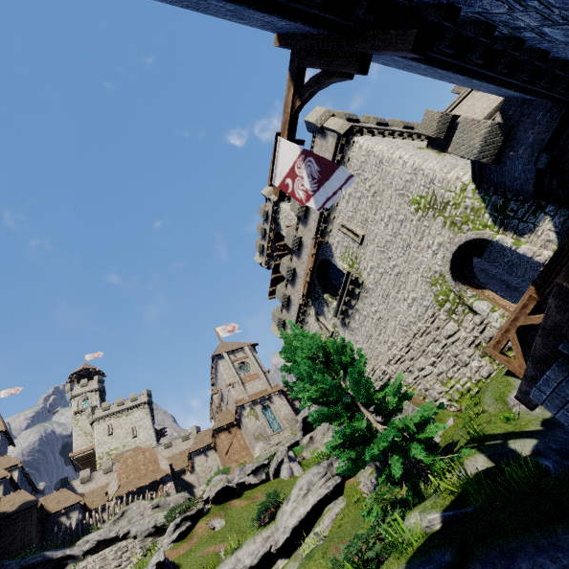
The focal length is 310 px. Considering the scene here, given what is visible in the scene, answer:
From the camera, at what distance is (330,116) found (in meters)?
20.5

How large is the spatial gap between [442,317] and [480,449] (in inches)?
320

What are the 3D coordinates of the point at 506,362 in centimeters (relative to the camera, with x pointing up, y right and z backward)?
(-284, 812, -1106)

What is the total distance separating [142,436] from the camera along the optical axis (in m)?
59.8

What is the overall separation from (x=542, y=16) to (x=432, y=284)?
13.4 m

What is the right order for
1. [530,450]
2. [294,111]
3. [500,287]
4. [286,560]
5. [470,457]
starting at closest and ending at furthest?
1. [294,111]
2. [530,450]
3. [470,457]
4. [286,560]
5. [500,287]

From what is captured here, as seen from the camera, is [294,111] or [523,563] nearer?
[523,563]

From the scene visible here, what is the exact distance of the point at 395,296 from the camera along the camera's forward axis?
1850 centimetres

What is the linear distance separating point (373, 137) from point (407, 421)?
55.7 ft

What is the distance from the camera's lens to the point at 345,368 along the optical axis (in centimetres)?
1192

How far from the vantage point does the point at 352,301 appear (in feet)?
70.8

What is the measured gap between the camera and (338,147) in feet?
65.7

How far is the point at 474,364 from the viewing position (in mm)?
14223

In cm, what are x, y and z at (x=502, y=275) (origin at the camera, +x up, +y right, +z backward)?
(66, 1537, -2124)

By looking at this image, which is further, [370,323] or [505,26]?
[370,323]

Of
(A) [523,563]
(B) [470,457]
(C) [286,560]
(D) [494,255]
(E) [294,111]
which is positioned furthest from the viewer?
(D) [494,255]

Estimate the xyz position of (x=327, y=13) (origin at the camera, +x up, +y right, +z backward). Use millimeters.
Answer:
(3839, 613, -4292)

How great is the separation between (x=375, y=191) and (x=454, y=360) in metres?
10.4

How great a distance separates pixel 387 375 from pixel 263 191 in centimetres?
2910

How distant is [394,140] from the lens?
19926 mm

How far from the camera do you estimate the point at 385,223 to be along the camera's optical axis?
59.6ft

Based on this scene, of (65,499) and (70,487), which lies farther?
(70,487)

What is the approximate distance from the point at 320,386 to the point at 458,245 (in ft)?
31.6
